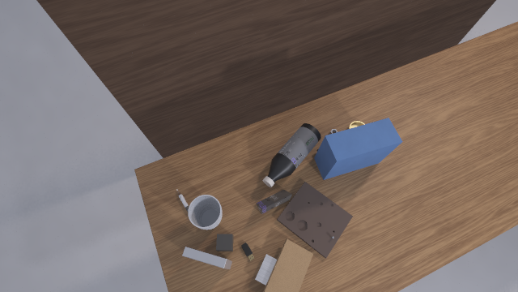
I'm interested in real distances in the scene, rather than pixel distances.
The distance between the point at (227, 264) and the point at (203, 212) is 17 centimetres.
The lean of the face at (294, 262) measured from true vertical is 73°.
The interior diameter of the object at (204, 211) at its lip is 7 centimetres.
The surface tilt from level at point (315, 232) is 0°.
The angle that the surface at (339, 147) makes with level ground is 0°.
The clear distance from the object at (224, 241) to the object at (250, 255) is 2 centimetres.
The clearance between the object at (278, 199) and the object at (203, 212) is 9 centimetres.
